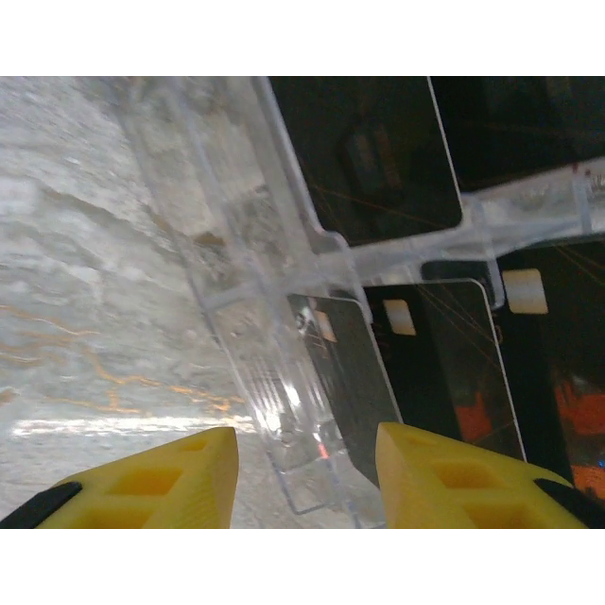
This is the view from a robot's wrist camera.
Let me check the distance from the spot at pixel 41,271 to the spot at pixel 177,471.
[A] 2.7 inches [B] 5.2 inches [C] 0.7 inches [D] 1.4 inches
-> [B]
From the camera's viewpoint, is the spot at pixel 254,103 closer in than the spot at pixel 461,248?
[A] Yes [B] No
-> [B]
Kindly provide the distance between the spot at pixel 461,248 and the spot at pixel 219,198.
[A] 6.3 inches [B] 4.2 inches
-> [B]
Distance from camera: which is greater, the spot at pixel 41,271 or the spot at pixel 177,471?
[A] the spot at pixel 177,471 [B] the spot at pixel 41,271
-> [B]
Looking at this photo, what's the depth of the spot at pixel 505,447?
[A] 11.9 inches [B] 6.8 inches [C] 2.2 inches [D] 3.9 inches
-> [D]
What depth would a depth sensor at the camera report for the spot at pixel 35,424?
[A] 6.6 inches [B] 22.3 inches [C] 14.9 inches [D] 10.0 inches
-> [A]
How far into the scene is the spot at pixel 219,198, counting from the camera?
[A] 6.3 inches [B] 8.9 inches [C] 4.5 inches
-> [A]
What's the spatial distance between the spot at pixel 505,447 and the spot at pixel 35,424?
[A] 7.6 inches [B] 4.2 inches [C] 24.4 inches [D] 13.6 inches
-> [A]
